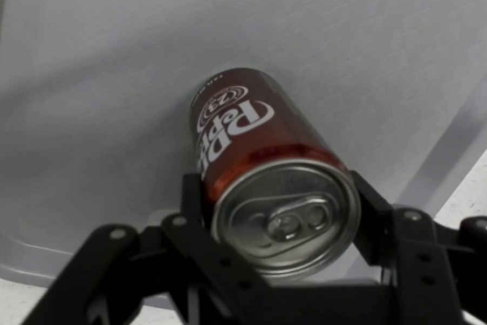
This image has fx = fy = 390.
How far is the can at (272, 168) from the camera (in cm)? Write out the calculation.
Real size ~ 5.2 cm
Endpoints: (210, 220), (316, 133)
Size in pixels = sqrt((316 - 210)**2 + (220 - 133)**2) = 137 px
Distance = focal length * real size / size in pixels = 390 * 5.2 / 137 = 14.8 cm
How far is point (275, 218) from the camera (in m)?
0.142
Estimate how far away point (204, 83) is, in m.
0.221
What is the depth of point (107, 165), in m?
0.240
